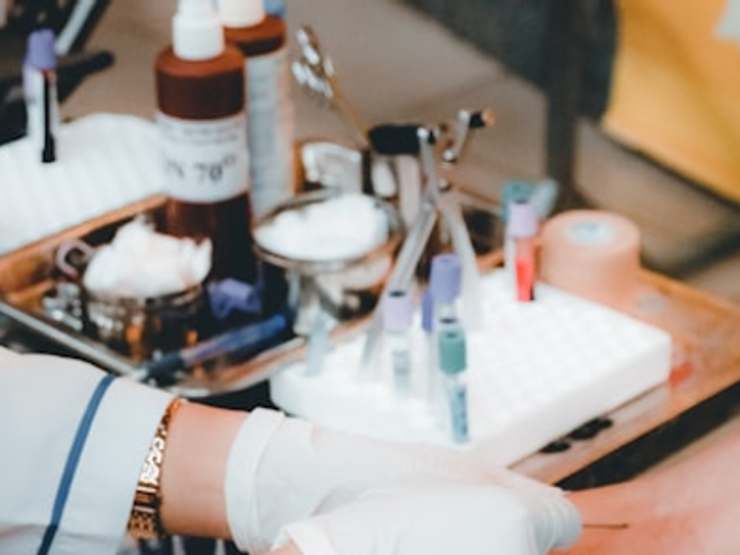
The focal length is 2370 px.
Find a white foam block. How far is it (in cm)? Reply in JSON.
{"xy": [501, 376], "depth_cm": 123.3}
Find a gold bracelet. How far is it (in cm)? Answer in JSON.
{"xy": [151, 482], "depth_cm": 114.1}
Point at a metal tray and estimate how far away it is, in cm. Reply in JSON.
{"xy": [206, 382], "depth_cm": 122.6}
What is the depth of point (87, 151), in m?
1.446
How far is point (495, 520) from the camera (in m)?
1.027
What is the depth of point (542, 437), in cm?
121.3
